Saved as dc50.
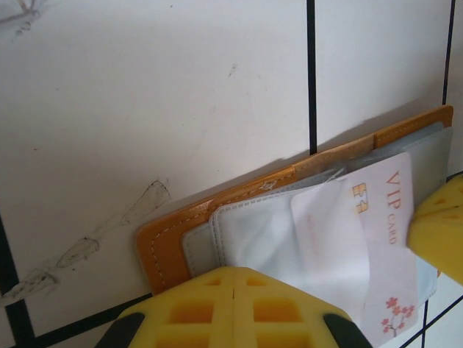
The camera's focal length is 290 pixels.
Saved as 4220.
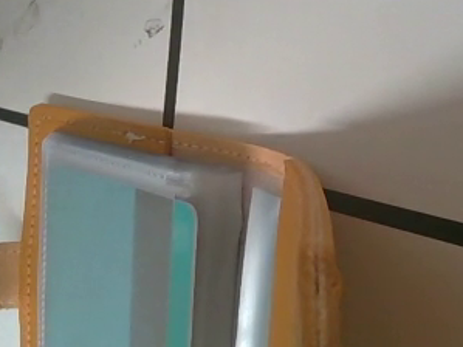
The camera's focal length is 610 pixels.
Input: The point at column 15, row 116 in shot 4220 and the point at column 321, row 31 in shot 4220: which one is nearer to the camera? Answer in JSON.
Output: {"result": "point at column 321, row 31 in shot 4220"}
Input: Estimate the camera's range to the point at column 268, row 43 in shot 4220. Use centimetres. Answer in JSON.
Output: {"result_cm": 12.5}
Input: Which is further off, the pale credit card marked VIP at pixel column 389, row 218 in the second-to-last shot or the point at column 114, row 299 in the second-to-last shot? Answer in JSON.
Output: {"result": "pale credit card marked VIP at pixel column 389, row 218 in the second-to-last shot"}
